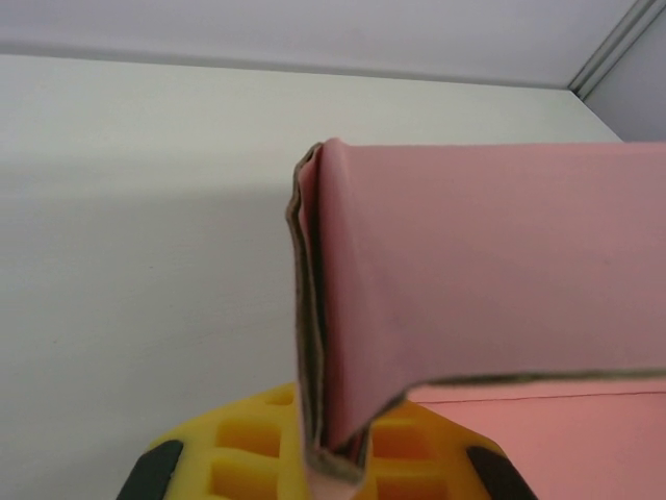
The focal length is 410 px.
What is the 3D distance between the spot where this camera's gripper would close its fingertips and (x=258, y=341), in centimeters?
16.0

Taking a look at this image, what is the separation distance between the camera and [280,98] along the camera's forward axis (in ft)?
1.31

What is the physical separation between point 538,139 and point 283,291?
41.5cm

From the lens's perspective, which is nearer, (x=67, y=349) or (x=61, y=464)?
(x=61, y=464)

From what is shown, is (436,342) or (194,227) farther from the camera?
(194,227)

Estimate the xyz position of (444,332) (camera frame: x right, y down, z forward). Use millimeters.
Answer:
(15, 10, 52)

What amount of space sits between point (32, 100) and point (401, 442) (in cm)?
36.4

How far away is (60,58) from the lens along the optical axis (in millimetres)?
341

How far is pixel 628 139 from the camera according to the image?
1.996ft

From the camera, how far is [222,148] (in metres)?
0.33

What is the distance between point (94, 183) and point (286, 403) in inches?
10.29

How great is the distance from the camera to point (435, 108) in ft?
1.56

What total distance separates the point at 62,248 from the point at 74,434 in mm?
110

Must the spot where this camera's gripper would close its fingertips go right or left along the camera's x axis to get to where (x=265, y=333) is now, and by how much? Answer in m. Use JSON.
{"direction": "left", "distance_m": 0.041}

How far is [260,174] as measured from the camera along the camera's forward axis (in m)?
0.33

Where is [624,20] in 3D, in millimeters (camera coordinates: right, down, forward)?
(426, -331, 584)

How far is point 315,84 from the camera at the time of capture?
1.421 feet

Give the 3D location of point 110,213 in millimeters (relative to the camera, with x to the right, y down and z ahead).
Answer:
(-144, -24, 267)

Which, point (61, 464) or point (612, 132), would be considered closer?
point (61, 464)

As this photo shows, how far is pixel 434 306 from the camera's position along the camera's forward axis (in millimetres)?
55

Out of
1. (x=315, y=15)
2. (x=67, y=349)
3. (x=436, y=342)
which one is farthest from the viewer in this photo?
(x=315, y=15)

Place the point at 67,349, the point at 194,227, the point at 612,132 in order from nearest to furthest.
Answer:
the point at 67,349 → the point at 194,227 → the point at 612,132

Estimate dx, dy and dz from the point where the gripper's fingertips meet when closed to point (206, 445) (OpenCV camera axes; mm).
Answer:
(-21, -4, -29)

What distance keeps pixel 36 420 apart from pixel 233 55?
1.221 ft

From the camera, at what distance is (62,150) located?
28.6cm

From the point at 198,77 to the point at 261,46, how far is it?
9.0cm

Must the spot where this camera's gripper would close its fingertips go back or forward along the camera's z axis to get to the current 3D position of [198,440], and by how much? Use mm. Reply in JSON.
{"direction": "back", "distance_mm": 28}
